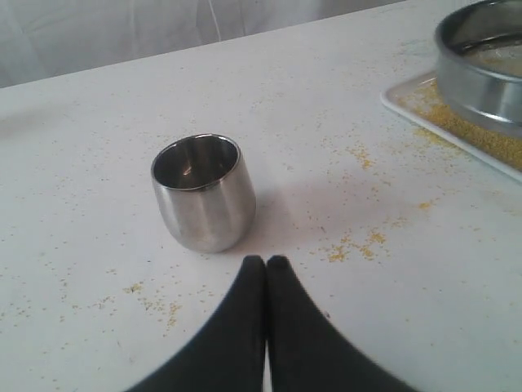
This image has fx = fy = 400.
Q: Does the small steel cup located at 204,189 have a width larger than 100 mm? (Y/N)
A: N
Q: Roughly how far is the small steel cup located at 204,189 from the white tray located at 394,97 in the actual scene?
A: 292 mm
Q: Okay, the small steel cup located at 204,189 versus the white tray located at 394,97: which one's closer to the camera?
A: The small steel cup
